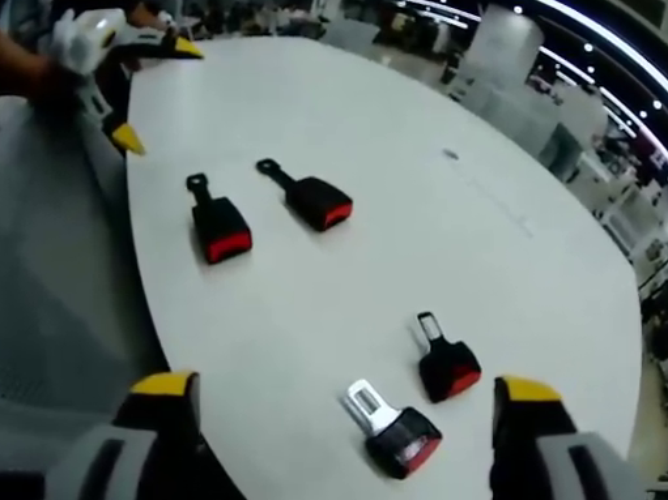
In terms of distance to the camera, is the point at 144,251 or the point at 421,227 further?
the point at 421,227

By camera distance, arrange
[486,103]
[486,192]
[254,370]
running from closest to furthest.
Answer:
[254,370] < [486,192] < [486,103]

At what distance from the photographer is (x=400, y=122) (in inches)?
24.39

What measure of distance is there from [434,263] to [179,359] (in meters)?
0.29

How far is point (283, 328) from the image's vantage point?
230 mm

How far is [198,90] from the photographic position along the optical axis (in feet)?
1.81

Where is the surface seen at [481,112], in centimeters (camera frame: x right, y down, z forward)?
(70.7, -66.6, 107.4)

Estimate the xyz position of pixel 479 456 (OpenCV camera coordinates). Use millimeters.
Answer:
(135, 190, 176)

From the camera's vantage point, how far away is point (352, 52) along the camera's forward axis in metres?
1.41

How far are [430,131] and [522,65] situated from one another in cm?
516.5

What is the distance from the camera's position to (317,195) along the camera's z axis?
1.013ft

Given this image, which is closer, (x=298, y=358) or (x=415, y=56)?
(x=298, y=358)

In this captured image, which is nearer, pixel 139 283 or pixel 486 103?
pixel 139 283

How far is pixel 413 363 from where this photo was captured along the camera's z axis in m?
0.23

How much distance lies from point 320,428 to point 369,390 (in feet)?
0.17

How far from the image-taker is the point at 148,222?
268mm

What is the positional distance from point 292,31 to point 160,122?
4.87 m

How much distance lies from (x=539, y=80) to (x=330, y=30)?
437.0 centimetres

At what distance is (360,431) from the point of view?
0.18 meters

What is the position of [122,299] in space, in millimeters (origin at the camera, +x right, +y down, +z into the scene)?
(-209, 47, 210)

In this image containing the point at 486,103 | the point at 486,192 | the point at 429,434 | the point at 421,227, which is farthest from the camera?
the point at 486,103

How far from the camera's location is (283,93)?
1.965 feet

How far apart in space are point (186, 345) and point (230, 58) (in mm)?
1093
